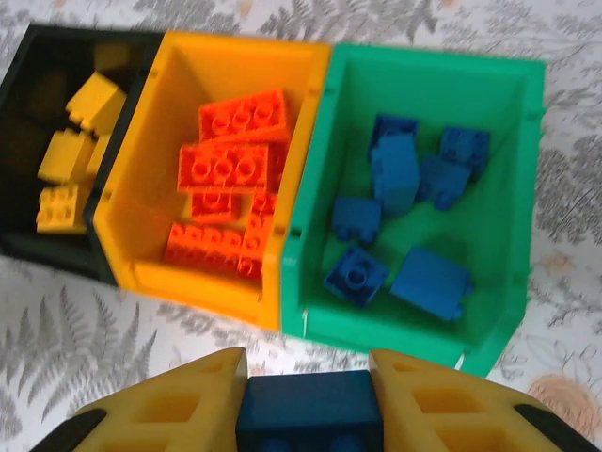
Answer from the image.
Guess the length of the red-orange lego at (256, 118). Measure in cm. 6.6 centimetres.
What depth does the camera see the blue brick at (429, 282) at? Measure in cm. 22.2 centimetres.
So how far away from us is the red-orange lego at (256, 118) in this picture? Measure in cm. 26.0 centimetres.
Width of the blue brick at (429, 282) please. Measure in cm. 3.9 centimetres.
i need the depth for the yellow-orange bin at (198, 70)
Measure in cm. 27.0 centimetres.
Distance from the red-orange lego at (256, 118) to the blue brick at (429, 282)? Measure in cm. 16.0 centimetres.
